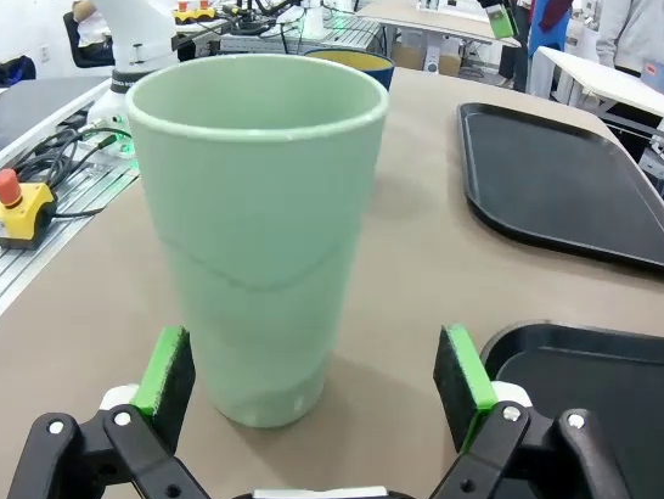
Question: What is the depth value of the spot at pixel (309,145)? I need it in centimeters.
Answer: 11 centimeters

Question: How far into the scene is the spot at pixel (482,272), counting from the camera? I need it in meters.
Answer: 0.33 meters

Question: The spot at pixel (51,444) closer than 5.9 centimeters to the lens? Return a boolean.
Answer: False

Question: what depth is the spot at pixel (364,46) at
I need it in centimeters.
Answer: 158 centimeters

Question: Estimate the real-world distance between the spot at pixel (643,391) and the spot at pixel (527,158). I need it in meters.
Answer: 0.33 meters

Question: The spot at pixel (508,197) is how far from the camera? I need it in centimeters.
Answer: 41 centimeters

